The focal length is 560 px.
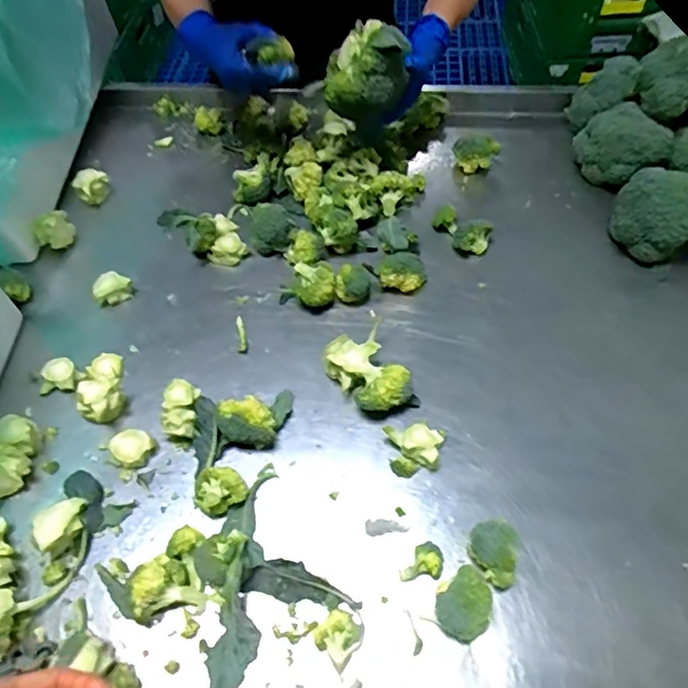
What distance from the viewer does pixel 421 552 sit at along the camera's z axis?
1.861ft

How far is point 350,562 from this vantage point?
58.1 centimetres

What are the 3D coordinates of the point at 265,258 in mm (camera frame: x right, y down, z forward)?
(-113, -124, 811)

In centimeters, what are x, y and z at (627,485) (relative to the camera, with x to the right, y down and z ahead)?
(30.8, 15.4, 62.2)

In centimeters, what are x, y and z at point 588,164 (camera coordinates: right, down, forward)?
(35.9, -26.4, 83.4)

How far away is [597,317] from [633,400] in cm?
11.9

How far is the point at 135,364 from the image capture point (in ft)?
2.392

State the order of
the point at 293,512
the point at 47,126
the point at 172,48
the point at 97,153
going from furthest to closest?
the point at 172,48 > the point at 97,153 > the point at 47,126 > the point at 293,512

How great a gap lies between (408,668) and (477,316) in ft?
1.384

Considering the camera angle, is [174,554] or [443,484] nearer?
[174,554]

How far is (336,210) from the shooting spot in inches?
30.08

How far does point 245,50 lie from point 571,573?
724mm

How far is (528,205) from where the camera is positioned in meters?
0.836

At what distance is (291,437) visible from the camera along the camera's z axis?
0.667m

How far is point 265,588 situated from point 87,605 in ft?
0.601

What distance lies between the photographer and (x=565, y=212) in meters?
0.830

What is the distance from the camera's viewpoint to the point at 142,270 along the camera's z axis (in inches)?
32.13

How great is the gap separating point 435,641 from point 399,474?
0.168 meters

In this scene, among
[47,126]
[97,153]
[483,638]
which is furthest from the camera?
[97,153]

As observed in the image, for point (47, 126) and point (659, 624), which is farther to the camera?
point (47, 126)

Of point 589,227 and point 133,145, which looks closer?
point 589,227

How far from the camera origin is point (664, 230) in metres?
0.727
